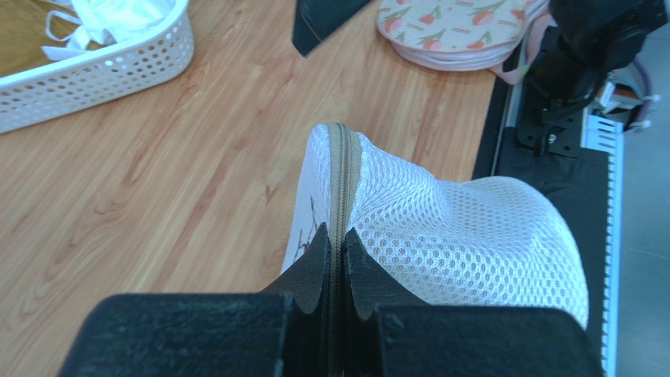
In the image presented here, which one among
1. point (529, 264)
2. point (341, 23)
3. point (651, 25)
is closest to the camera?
point (529, 264)

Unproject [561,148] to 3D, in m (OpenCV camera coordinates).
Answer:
(0.249, -0.048, 0.378)

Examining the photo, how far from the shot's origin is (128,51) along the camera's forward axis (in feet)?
1.174

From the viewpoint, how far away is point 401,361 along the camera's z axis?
0.100 feet

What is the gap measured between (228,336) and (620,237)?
43.0 cm

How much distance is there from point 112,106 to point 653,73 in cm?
68.0

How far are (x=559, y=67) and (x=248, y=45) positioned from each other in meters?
0.380

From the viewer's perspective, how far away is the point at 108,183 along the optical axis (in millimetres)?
381

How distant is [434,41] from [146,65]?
34.5 cm

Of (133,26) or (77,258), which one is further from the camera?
(133,26)

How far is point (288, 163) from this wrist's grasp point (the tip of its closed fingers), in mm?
250

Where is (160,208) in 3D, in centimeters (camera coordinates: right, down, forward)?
(-19.5, 1.8, 36.8)

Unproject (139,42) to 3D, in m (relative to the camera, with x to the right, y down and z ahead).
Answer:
(-0.207, -0.154, 0.348)

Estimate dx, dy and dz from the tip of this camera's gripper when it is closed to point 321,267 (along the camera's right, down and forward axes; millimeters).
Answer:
(-5, 3, -53)

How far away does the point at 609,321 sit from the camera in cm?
31.1

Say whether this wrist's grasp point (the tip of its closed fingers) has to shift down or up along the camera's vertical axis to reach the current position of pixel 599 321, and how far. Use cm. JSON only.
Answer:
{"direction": "down", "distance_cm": 10.1}

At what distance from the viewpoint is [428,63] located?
41.9 cm

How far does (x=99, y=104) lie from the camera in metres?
0.417

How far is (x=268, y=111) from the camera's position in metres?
0.417

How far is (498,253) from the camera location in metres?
0.135

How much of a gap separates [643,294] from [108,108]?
24.46 inches

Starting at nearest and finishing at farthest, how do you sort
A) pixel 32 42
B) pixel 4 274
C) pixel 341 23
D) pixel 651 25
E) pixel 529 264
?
1. pixel 529 264
2. pixel 341 23
3. pixel 651 25
4. pixel 4 274
5. pixel 32 42

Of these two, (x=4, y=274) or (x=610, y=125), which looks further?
(x=610, y=125)

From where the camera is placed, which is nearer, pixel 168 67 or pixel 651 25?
pixel 651 25

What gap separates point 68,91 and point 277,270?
0.310m

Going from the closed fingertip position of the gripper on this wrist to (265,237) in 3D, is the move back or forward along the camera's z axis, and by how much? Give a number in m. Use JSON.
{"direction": "forward", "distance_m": 0.203}

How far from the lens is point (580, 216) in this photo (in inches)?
13.83
